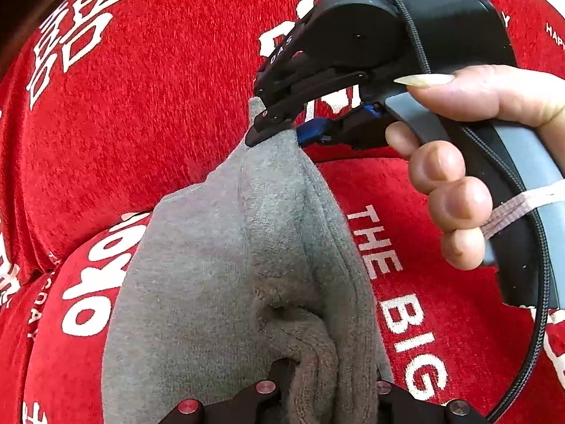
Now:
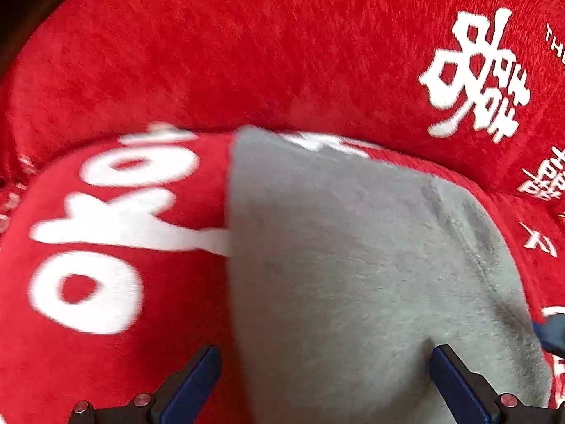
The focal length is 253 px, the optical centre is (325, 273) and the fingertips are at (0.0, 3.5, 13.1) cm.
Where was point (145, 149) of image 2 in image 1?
[121, 231]
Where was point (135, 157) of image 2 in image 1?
[115, 238]
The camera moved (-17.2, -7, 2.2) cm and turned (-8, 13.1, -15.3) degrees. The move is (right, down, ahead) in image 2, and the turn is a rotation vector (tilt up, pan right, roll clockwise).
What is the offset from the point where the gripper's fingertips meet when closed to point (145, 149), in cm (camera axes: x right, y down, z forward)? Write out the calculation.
Match in image 1: (121, 231)
Lens distortion: too large to triangulate
Depth by eye ~ 18.9 cm
Right of the camera ~ -18.6 cm
Down from the camera ~ -12.8 cm
Offset = (right, down, depth) - fingertips = (-18.6, -12.8, 18.9) - (0.0, 3.5, 13.1) = (-18.6, -16.3, 5.8) cm
Would the fingertips close on that exact spot? no
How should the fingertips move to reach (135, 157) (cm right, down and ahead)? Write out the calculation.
Match in image 1: (115, 238)
Lens distortion: too large to triangulate
Depth by eye ~ 18.1 cm
Right of the camera ~ -19.2 cm
Down from the camera ~ -11.6 cm
Offset = (right, down, depth) - fingertips = (-19.2, -11.6, 18.1) - (0.0, 3.5, 13.1) = (-19.2, -15.1, 5.0) cm
Would the fingertips close on that exact spot? no
